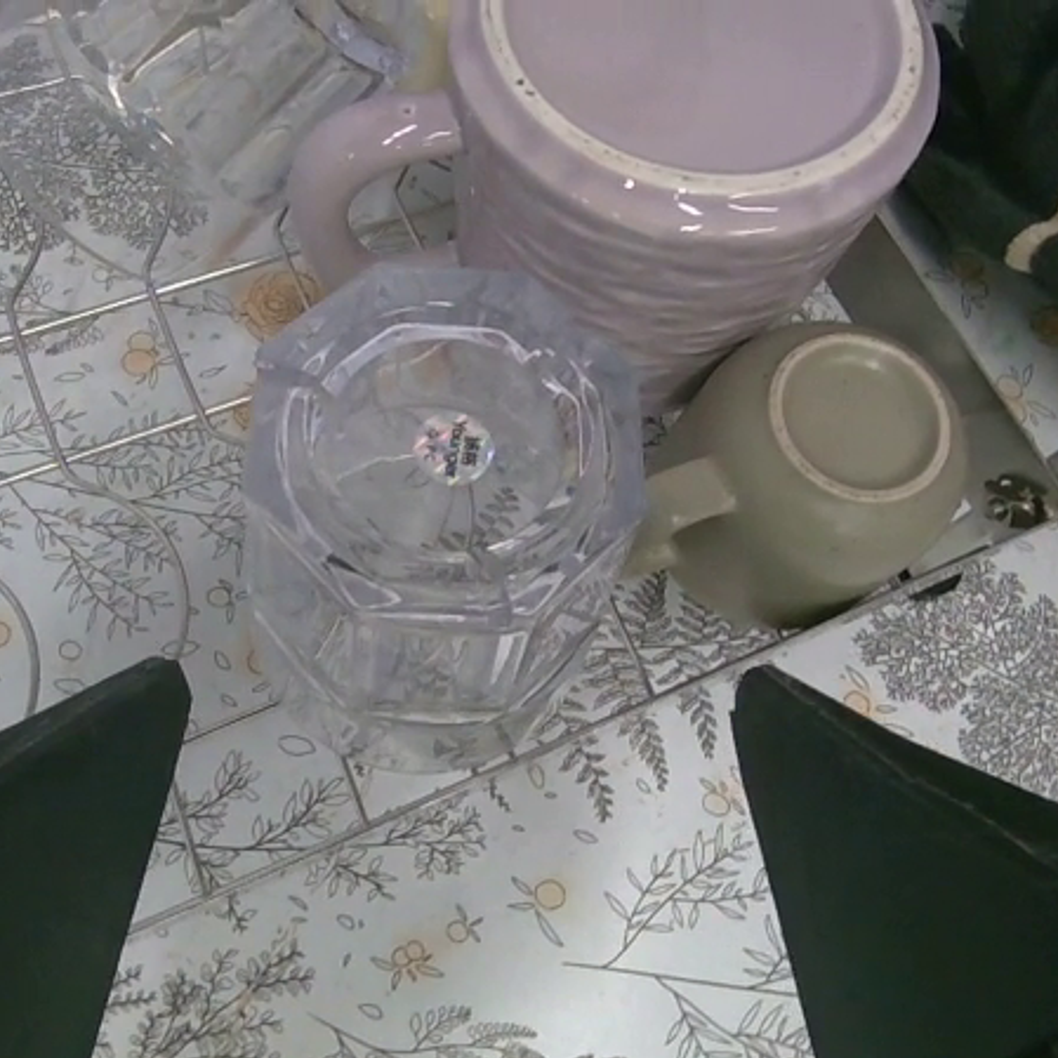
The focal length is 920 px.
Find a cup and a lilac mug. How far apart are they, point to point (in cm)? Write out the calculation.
Cup: at (809, 472), depth ≈ 18.8 cm
Lilac mug: at (672, 159), depth ≈ 17.0 cm
Offset in the image plane ≈ 6.5 cm
Depth offset = 18.8 - 17.0 = 1.8 cm
Total distance = √(offset in the image plane² + depth offset²) = √(6.5² + 1.8²) = 6.7 cm
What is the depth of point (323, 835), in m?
0.26
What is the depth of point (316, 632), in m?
0.15
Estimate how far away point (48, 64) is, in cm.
21.6
